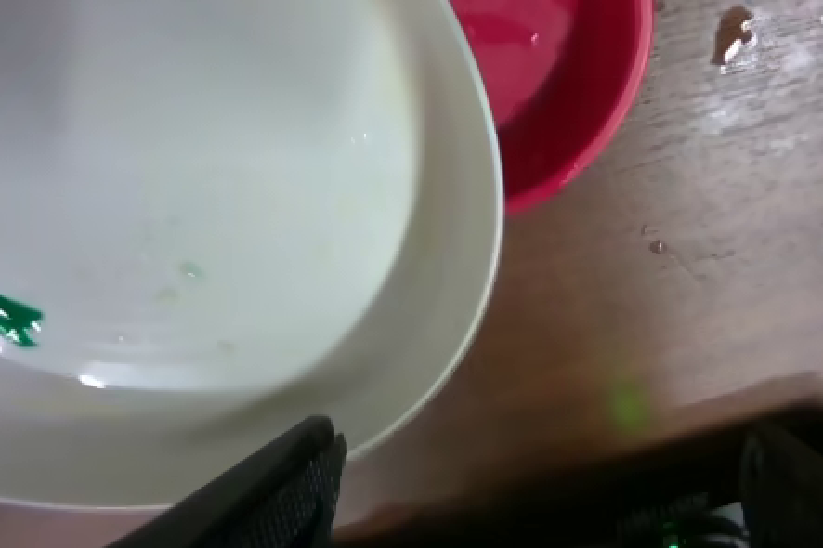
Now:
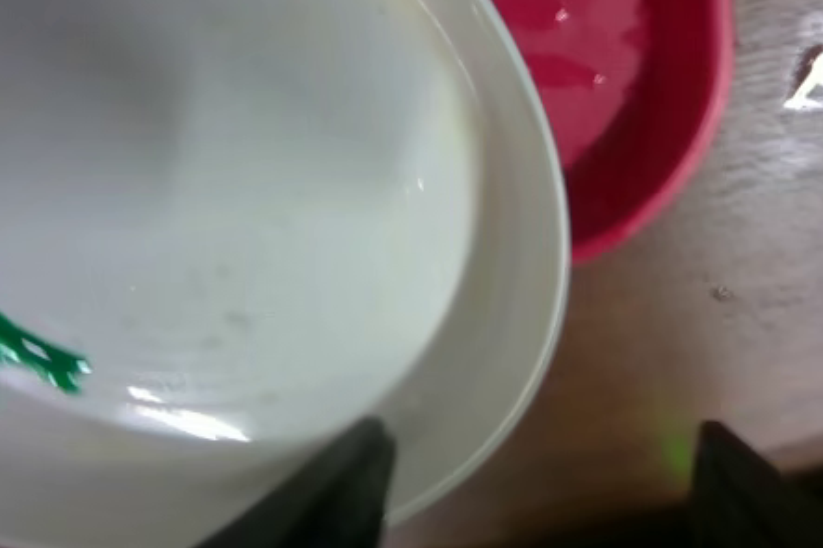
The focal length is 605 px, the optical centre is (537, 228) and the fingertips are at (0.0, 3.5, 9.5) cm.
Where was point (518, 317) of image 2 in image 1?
[459, 262]
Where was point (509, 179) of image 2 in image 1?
[449, 130]
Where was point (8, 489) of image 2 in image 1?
out of view
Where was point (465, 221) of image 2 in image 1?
[408, 175]
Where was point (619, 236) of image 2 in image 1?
[556, 189]
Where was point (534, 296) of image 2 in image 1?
[473, 240]
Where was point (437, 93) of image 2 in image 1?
[377, 49]
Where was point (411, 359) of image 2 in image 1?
[362, 309]
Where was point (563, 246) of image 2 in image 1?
[499, 197]
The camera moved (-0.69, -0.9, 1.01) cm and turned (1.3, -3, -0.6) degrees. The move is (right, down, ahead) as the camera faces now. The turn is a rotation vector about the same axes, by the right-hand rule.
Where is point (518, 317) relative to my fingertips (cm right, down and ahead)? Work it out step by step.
Match in image 1: (459, 262)
Lens distortion: small
With the camera's turn undone = (459, 262) rotated by (-1.3, 3, 0.6) degrees = (491, 275)
Disparity in y = 275 − 317 = -42 px
Pixels from centre = 275 − 228 = 47 px
Depth = (focal length × move down − pixels from centre × move ahead) / disparity = (605 × (-0.9) − 47 × 1.01) / (-42) = (-544.5 − 47.47) / (-42) = -591.97 / (-42) = 14.1 cm
Right of the camera = (x − centre x) × depth / focal length = (518 − 537) × 14.1 / 605 = -0.4 cm
Down from the camera = (y − centre y) × depth / focal length = (317 − 228) × 14.1 / 605 = 2.1 cm
From the fingertips = (right, down, depth) − fingertips = (-0.4, 2.1, 14.1) − (0.0, 3.5, 9.5) = (-0.4, -1.4, 4.6) cm
Would closing now pinch that exact spot? no
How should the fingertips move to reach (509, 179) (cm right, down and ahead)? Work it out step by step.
Match in image 1: (449, 130)
Lens distortion: small
With the camera's turn undone = (449, 130) rotated by (-1.3, 3, 0.6) degrees = (482, 144)
Disparity in y = 144 − 179 = -35 px
Pixels from centre = 144 − 228 = -84 px
Depth = (focal length × move down − pixels from centre × move ahead) / disparity = (605 × (-0.9) − (-84) × 1.01) / (-35) = (-544.5 − (-84.84)) / (-35) = -459.66 / (-35) = 13.1 cm
Right of the camera = (x − centre x) × depth / focal length = (509 − 537) × 13.1 / 605 = -0.6 cm
Down from the camera = (y − centre y) × depth / focal length = (179 − 228) × 13.1 / 605 = -1.1 cm
From the fingertips = (right, down, depth) − fingertips = (-0.6, -1.1, 13.1) − (0.0, 3.5, 9.5) = (-0.6, -4.6, 3.6) cm
Would closing now pinch that exact spot? no
